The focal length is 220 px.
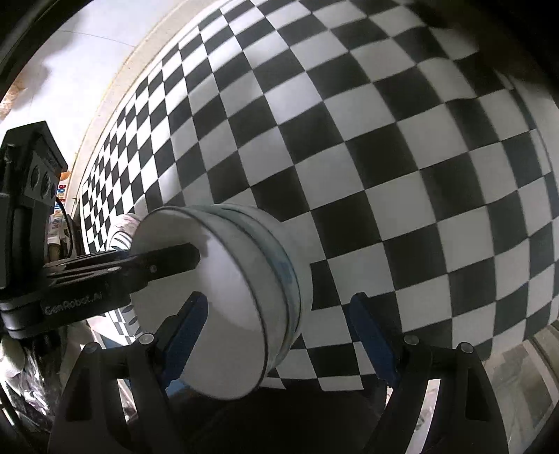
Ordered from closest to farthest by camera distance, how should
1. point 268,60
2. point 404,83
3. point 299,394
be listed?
point 404,83 < point 268,60 < point 299,394

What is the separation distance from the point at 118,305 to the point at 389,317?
0.176 meters

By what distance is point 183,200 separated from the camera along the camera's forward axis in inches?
8.38

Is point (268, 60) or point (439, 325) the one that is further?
point (268, 60)

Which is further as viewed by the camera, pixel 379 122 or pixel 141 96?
pixel 141 96

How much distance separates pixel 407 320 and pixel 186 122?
0.936 ft

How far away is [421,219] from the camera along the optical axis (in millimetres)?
117

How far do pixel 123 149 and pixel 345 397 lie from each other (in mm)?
475

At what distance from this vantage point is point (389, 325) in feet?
0.246

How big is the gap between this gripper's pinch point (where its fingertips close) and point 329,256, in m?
0.047

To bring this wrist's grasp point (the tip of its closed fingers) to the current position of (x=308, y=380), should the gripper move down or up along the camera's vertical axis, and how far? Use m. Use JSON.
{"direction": "down", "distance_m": 0.104}

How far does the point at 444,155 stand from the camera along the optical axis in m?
0.102

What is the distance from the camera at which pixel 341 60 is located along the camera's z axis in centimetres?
12.0

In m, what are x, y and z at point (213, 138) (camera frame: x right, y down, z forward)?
(-0.062, -0.095, 0.184)

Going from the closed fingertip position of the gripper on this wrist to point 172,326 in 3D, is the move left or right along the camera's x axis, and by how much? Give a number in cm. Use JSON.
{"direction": "left", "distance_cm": 4.6}

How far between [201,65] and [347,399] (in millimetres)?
401

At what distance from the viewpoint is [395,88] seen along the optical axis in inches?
4.24

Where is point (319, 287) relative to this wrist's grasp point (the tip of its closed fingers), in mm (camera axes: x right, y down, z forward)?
(30, 2, 28)

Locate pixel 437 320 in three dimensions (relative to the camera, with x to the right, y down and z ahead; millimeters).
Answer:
(118, 61, 117)

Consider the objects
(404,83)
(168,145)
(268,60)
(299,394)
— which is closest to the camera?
(404,83)

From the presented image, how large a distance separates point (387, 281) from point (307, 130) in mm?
123

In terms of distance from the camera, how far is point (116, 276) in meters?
0.094

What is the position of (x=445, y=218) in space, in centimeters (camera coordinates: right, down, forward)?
(10.9, -1.2, 10.9)

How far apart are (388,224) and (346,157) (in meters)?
0.053

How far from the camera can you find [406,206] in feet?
0.397

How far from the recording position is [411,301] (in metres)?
0.126

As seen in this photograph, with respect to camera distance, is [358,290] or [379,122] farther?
[358,290]
